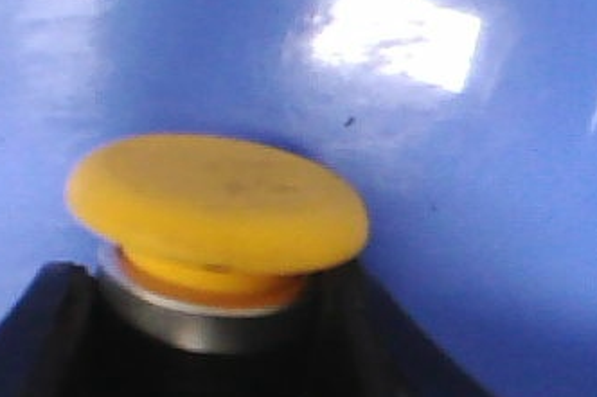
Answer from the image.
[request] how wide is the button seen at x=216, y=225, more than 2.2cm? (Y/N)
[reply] Y.
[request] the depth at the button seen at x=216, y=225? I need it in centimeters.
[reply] 10.8cm.
